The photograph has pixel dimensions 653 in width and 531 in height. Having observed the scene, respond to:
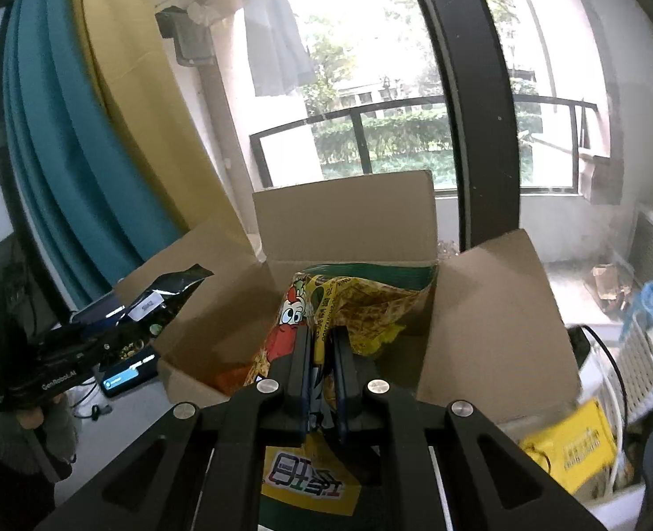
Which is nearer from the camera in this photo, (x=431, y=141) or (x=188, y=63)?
(x=188, y=63)

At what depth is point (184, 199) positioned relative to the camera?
36.8 centimetres

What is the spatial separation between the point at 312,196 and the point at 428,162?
1473 mm

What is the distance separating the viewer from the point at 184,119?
28.5 cm

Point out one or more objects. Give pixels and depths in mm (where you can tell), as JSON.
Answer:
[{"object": "black bag", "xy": [169, 290], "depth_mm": 209}, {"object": "yellow box", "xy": [571, 450]}, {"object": "white basket", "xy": [647, 352]}]

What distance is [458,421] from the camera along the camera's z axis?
0.060 m

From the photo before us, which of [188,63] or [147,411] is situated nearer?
[147,411]

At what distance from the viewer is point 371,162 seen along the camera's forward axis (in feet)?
5.391

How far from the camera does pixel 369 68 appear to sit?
132.7 centimetres

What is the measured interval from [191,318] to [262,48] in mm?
1165

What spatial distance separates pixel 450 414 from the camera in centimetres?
6.3

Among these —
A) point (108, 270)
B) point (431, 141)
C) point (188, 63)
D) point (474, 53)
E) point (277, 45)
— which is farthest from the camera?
point (431, 141)

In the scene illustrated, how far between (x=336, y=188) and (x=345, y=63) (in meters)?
1.519

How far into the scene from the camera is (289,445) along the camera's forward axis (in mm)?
64

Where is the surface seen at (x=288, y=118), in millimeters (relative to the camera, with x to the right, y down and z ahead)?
(-253, -984, 1629)

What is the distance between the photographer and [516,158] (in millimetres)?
218

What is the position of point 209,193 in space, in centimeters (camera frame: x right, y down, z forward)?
(-17.2, -10.7, 36.6)

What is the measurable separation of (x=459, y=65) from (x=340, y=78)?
1.547 m
